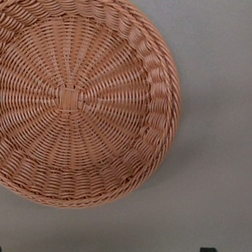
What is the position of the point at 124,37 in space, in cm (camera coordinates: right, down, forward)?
(-0.2, -11.5, 44.6)

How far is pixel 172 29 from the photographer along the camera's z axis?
457mm

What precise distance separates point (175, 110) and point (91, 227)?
24.3cm

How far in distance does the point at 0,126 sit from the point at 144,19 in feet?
0.825

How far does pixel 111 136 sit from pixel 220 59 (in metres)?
0.186

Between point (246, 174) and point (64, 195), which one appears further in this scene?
point (246, 174)

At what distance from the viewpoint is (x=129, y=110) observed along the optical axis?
46.9cm

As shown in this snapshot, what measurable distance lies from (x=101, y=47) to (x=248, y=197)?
31.7 centimetres

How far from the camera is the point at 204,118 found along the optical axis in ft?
1.591

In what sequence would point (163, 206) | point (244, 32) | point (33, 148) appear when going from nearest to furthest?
point (244, 32) < point (33, 148) < point (163, 206)

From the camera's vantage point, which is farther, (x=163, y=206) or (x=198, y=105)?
(x=163, y=206)

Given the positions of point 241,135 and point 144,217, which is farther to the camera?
point 144,217

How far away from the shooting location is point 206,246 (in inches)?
21.09

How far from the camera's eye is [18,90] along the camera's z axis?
46.5cm

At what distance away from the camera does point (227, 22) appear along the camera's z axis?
0.453m

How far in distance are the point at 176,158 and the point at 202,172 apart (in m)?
0.046

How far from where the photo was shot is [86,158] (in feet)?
1.608

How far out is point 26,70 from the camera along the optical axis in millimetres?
456

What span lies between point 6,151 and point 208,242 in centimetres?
34.7

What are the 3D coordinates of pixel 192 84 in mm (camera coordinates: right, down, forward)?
(93, -57, 474)

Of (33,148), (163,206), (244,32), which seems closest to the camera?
(244,32)

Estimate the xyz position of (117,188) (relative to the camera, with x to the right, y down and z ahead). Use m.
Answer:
(-0.011, 0.086, 0.455)

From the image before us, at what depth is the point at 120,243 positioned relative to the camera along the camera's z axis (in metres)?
0.538
